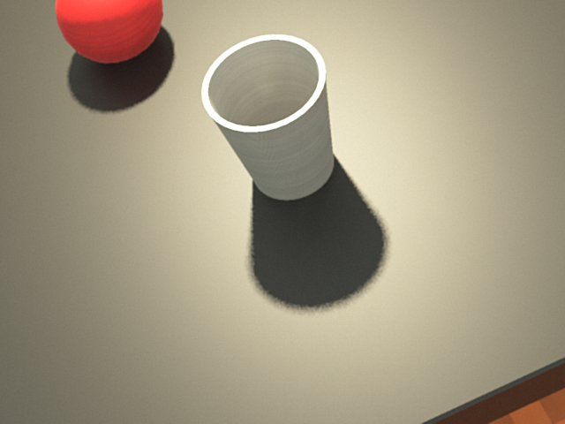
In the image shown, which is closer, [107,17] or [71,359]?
[71,359]

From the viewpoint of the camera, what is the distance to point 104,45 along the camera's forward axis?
1.041 meters

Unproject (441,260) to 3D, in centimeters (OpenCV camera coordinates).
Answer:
(9.1, 2.7, 92.6)

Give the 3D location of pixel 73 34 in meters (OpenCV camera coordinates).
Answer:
(-0.134, -0.114, 1.043)

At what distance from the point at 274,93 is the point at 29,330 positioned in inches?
8.02

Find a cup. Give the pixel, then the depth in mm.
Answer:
[271,96], 981 mm

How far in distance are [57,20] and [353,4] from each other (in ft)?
0.633

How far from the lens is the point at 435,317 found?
0.904 m

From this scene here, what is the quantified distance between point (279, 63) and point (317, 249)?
113 mm

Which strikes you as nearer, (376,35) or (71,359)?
(71,359)

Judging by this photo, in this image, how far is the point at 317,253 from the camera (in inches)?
37.33

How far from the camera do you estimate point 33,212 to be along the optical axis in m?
1.017

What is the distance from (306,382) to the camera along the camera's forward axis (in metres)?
0.897

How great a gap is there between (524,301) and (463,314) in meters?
0.034

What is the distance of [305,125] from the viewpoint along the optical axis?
0.921 meters

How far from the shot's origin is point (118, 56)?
1053 millimetres

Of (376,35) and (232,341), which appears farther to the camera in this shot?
(376,35)

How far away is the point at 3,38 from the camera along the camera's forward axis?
111.9 centimetres
